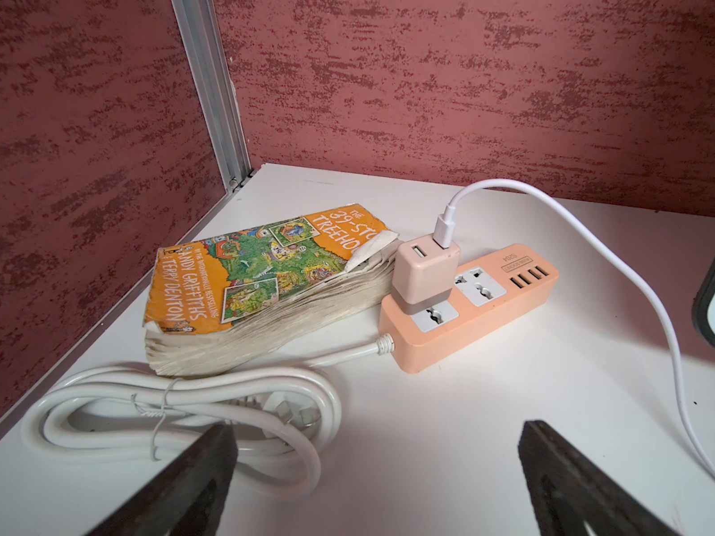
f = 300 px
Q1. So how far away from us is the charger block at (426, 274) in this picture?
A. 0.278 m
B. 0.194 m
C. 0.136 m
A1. B.

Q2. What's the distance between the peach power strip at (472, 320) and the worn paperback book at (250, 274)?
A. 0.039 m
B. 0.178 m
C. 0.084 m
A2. B.

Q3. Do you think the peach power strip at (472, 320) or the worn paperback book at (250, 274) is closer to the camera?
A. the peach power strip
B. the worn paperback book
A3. A.

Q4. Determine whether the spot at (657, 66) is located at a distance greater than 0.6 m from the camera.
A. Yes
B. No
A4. B.

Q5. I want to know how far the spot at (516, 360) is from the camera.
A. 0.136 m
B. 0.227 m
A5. B.

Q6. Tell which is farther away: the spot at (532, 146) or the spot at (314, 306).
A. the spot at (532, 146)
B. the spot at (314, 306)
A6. A.

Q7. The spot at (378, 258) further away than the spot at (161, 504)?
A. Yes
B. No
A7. A.

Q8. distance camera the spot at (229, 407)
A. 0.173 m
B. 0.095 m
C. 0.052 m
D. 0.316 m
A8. A.

